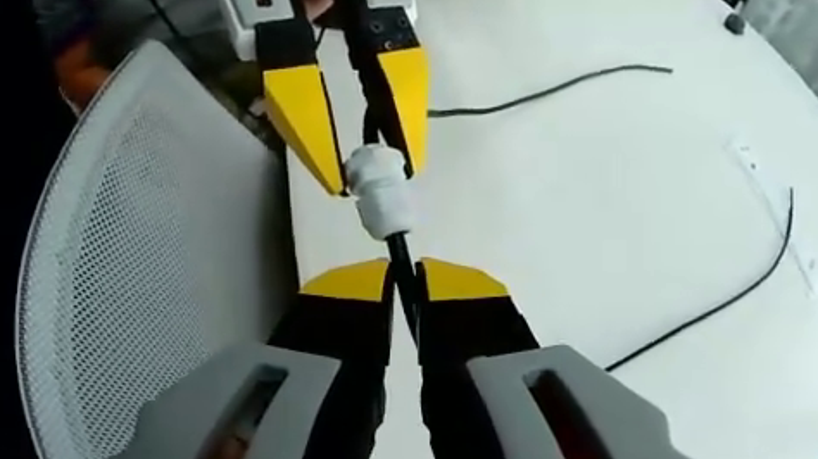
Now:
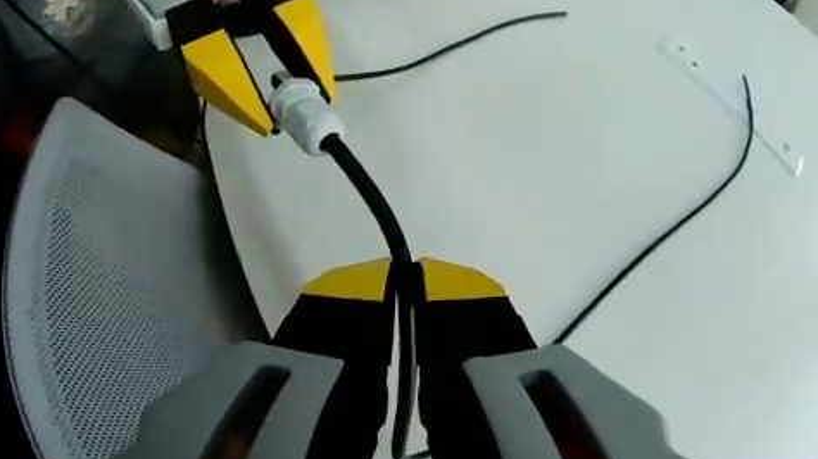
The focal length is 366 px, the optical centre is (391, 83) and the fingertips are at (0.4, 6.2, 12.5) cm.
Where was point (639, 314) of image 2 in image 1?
[649, 386]
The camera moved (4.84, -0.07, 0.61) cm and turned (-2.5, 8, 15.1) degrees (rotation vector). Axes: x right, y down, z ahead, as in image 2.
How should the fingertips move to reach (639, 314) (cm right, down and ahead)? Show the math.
In image 1: (649, 386)
Lens distortion: too large to triangulate
Depth by eye ≈ 19.9 cm
Right of the camera ≈ 20.0 cm
Down from the camera ≈ 18.7 cm
Offset = (right, down, depth) - fingertips = (20.0, 18.7, 19.9) - (0.4, 6.2, 12.5) = (19.6, 12.5, 7.4) cm
Would the fingertips close on that exact spot? no
